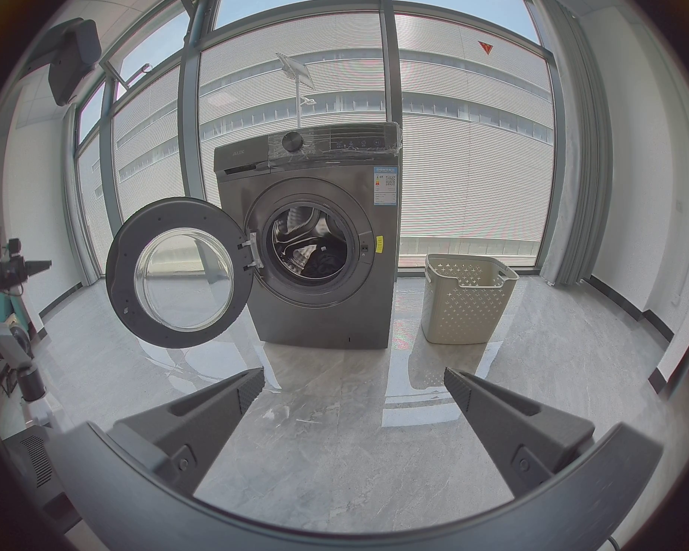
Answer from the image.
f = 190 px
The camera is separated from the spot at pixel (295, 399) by 0.61 meters.
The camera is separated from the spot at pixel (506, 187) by 1.09 meters.
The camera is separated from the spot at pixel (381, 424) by 0.51 meters.
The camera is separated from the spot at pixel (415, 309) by 1.05 meters.
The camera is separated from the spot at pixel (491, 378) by 0.59 meters.
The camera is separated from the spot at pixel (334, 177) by 0.51 meters.
